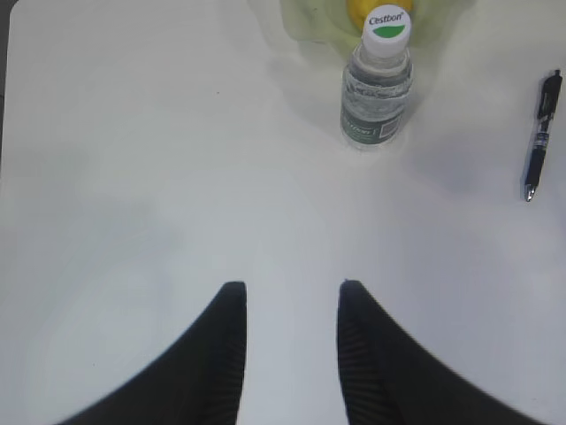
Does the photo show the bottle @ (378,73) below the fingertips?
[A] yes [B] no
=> [B] no
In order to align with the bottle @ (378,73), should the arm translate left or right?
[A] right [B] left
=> [A] right
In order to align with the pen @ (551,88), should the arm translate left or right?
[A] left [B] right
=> [B] right
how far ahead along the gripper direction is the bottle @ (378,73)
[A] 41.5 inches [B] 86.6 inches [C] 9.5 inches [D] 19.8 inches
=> [C] 9.5 inches
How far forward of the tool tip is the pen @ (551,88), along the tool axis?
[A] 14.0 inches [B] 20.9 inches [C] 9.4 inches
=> [A] 14.0 inches
